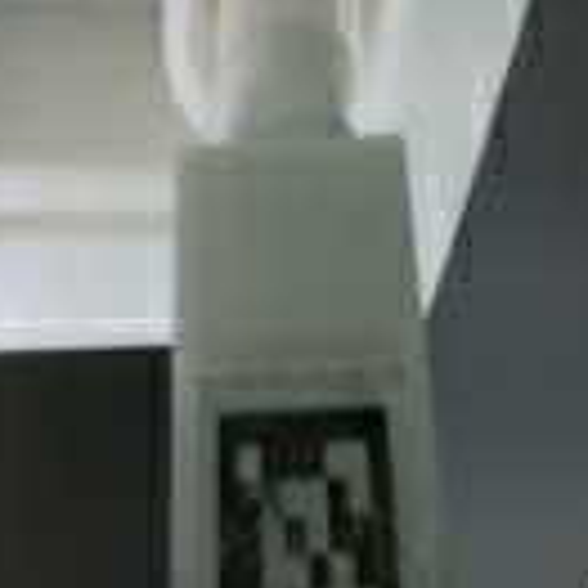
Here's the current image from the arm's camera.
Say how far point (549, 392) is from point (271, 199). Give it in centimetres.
18.3cm
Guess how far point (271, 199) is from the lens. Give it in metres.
0.087m
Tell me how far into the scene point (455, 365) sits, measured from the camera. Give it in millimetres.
229mm
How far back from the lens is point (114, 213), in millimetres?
136mm
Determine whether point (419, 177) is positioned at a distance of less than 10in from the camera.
Yep
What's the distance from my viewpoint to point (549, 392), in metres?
0.245m
